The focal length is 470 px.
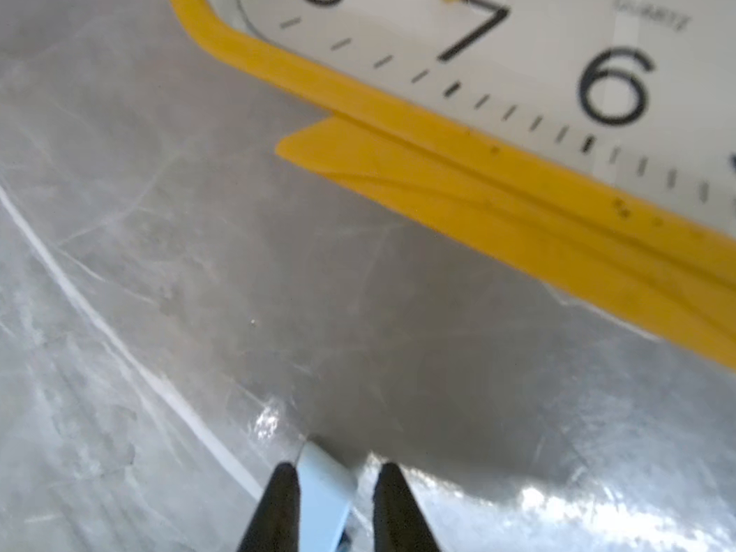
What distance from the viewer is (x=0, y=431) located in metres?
0.148

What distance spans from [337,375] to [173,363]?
4.7cm

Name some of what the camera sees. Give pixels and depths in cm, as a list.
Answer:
- light-blue strip (321, 532): 12.2 cm

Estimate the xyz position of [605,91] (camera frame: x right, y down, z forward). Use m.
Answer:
(0.035, -0.026, 0.071)

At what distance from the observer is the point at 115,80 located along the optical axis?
11.7 centimetres

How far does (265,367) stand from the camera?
12.4 centimetres

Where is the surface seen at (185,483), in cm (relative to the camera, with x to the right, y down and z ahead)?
(-5.2, 5.5, 13.6)

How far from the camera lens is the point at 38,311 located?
136 millimetres

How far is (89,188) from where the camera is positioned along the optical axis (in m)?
0.125

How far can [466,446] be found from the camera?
0.383ft

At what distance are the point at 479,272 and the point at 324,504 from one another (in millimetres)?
66

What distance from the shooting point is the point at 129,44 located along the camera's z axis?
0.376ft

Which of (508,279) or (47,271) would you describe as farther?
(47,271)

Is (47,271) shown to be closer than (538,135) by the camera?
No

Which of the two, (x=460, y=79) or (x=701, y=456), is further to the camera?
(x=701, y=456)

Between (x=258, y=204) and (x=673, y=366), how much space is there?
97 millimetres

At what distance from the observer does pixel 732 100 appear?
0.224ft

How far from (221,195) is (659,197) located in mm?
93
